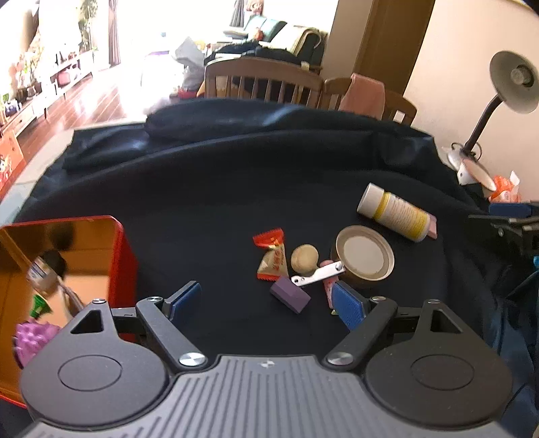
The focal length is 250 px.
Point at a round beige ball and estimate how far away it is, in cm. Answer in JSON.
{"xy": [304, 258], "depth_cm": 25.5}
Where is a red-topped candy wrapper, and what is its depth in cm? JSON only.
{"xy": [271, 258], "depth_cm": 25.9}
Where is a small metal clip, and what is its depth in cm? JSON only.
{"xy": [318, 275], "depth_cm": 25.3}
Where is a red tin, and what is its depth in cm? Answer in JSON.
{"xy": [121, 256], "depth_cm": 19.5}
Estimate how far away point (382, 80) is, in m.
1.858
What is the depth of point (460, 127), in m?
0.716
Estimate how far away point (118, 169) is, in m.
0.275
